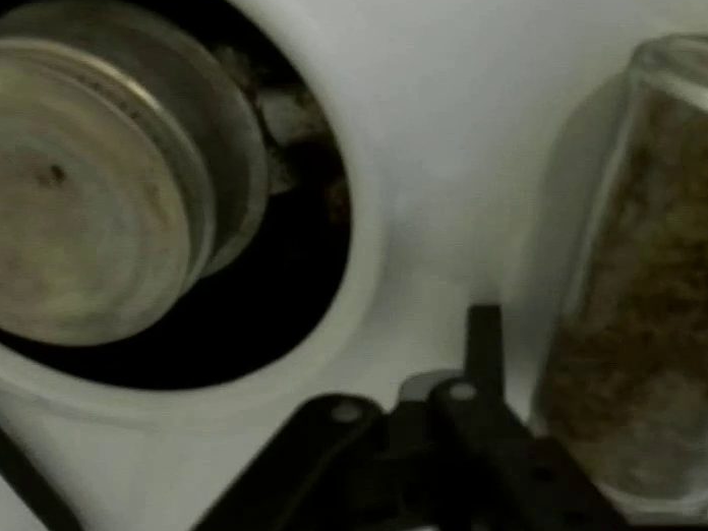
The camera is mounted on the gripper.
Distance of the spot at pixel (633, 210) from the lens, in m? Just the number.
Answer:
0.116
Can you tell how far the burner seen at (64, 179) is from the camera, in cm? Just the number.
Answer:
14.6
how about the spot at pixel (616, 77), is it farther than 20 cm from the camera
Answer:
no
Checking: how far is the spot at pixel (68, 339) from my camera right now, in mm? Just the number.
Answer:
163
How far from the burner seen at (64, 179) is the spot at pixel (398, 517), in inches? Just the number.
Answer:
3.4
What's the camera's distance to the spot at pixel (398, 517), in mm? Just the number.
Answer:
118
